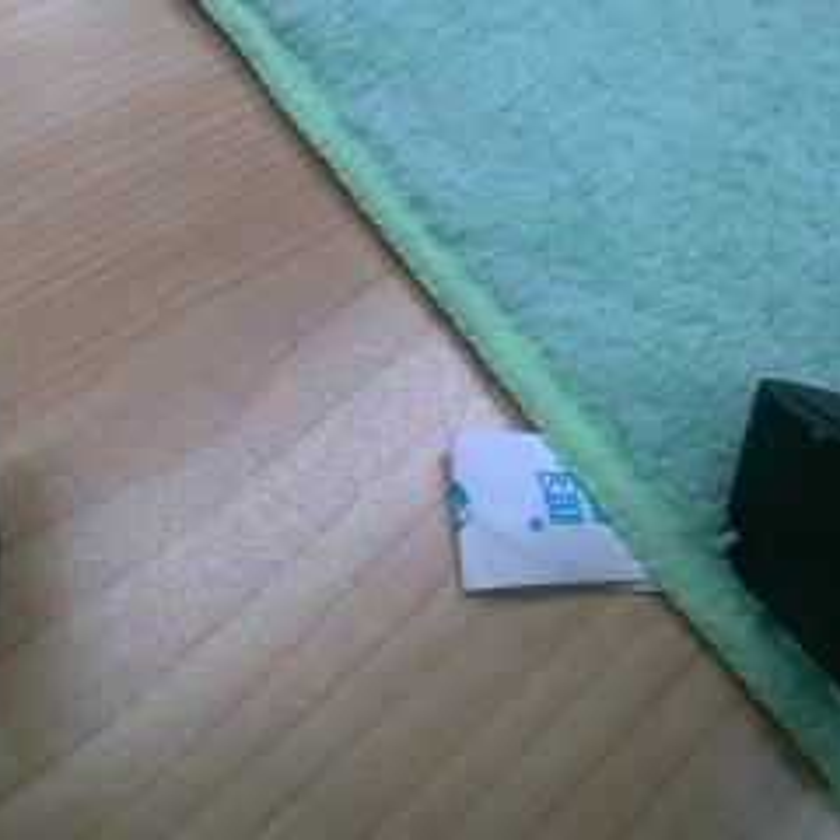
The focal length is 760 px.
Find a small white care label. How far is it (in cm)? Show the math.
Pixel: (537, 537)
Edge pixels: (553, 453), (553, 586)
Apparent span = 586 - 453 = 133 px
Real span ~ 1.7 cm
Distance from the camera = focal length * real span / apparent span = 760 * 1.7 / 133 = 9.7 cm
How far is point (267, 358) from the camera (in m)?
0.107
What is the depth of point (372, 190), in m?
0.119
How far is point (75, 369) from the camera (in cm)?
10.6
